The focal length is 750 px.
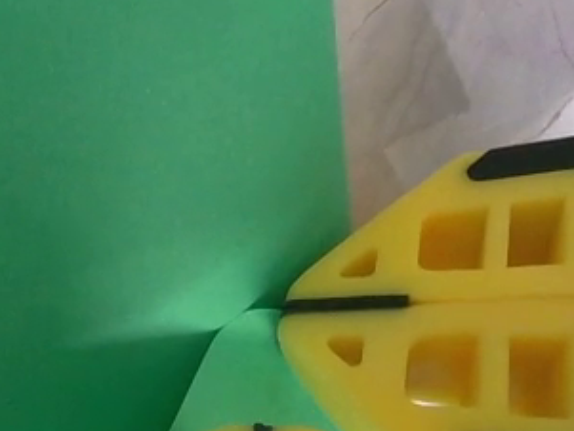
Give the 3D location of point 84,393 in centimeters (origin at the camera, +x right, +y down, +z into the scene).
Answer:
(-2.8, 2.4, 10.3)

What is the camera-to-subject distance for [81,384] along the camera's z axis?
0.334 feet

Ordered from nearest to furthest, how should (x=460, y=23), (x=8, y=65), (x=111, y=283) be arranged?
(x=8, y=65) < (x=111, y=283) < (x=460, y=23)

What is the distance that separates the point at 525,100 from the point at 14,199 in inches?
4.17

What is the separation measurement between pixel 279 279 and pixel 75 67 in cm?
5.2

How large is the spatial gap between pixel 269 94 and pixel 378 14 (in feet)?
0.075

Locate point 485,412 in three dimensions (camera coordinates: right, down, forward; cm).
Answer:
(2.5, 2.5, 9.6)

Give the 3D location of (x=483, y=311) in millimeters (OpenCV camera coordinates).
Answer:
(27, 13, 104)

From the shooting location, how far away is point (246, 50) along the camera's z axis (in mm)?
99

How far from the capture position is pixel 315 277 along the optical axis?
0.119m

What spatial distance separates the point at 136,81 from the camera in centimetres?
8.9

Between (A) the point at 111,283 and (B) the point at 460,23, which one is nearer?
(A) the point at 111,283

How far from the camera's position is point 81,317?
9.8cm

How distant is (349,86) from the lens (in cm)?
11.6

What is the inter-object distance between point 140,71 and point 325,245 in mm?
49

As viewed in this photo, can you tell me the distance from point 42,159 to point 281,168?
3.8cm

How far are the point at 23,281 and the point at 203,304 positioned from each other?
0.098ft

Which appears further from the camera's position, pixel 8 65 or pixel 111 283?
pixel 111 283

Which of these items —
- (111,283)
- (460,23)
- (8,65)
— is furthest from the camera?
(460,23)

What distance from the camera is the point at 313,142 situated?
115 millimetres

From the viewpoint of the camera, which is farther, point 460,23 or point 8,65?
point 460,23

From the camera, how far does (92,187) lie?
0.299 ft

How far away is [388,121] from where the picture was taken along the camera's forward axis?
12.5 centimetres
